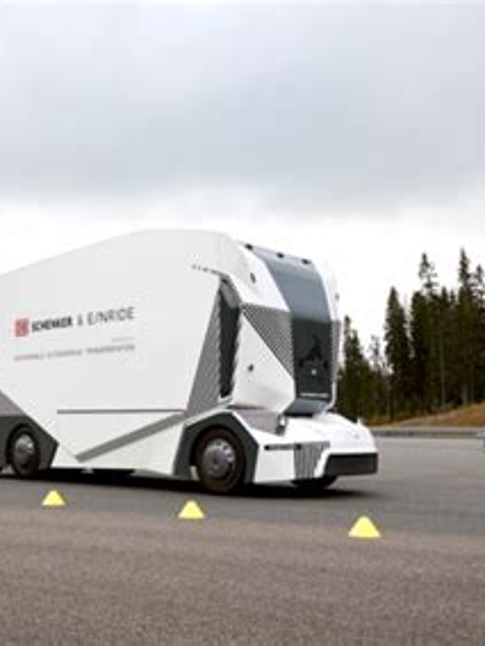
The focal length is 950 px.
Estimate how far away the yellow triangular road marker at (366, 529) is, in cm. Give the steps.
Edges: (348, 533), (380, 533)
True size across the line of sight ≈ 29.6 cm
Size in the image = 380 − 348 = 32 px
Depth = focal length × true size / size in the image = 950 × 29.6 / 32 = 878.8 cm
